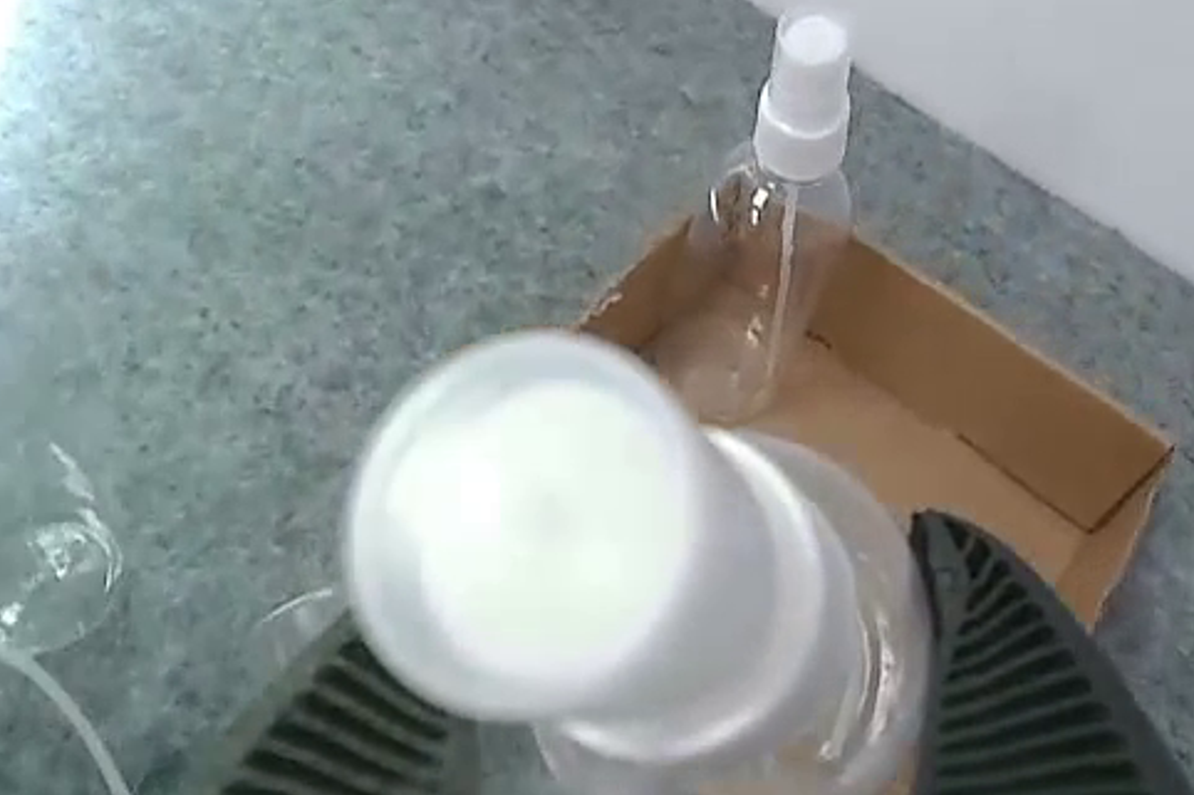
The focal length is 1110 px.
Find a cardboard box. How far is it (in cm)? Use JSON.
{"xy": [910, 390], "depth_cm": 37.4}
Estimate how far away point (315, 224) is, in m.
0.378
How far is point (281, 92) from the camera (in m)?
0.410
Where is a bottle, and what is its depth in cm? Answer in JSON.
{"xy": [766, 236], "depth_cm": 30.7}
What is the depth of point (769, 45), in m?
0.479
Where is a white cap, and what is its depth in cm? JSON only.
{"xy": [801, 132], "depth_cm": 27.1}
